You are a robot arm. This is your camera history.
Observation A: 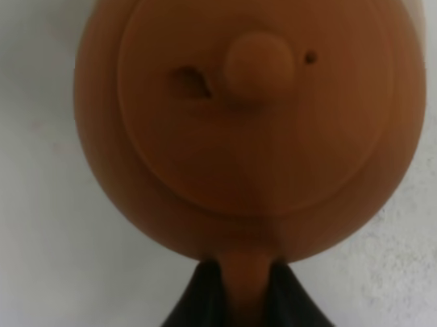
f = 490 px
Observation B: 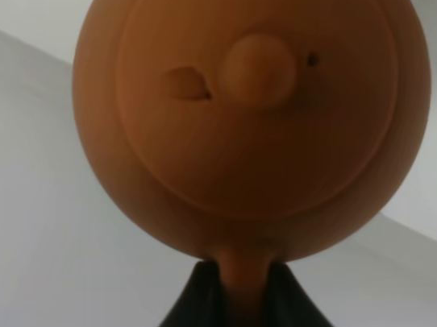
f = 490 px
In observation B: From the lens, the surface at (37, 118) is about 0.387 m away.
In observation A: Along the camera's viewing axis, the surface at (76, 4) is 0.173 m out.
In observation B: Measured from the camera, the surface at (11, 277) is 0.389 m away.
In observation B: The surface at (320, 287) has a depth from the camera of 0.379 m.
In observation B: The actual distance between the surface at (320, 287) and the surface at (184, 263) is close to 0.107 m.
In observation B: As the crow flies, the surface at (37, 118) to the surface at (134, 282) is 0.148 m.
